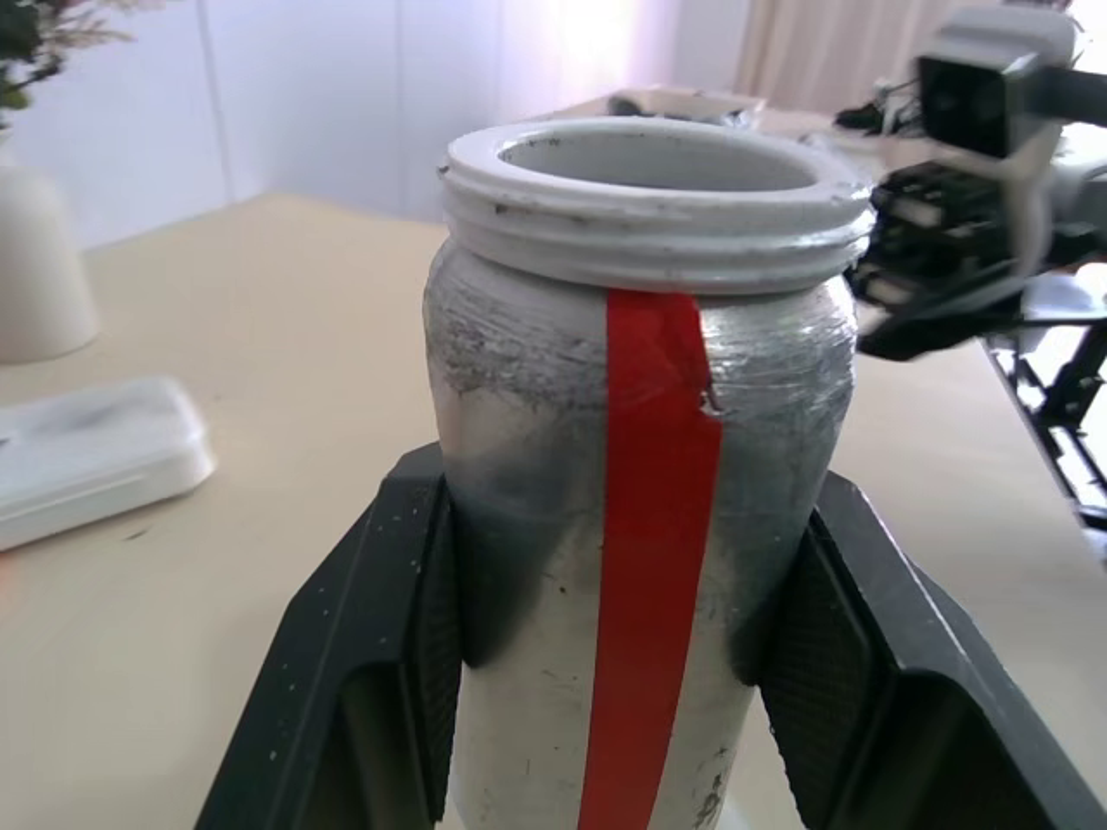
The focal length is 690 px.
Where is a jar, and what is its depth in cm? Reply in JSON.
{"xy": [640, 519], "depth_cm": 6.2}
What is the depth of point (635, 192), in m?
0.055
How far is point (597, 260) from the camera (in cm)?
5.6
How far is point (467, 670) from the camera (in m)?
0.084
